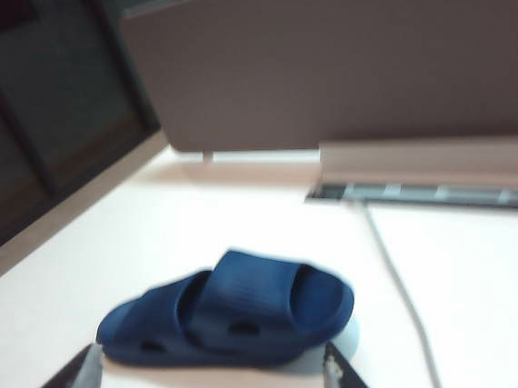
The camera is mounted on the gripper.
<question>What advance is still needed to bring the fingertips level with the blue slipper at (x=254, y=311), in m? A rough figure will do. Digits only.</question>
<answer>0.22</answer>
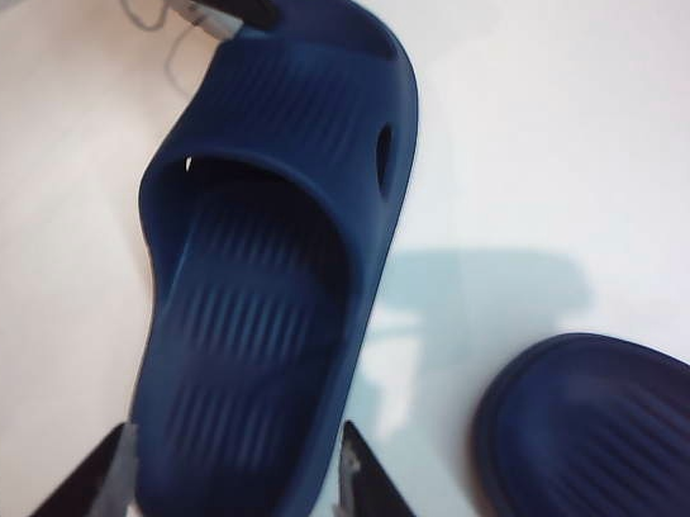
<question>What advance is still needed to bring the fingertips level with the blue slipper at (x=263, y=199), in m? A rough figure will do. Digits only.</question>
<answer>0.18</answer>
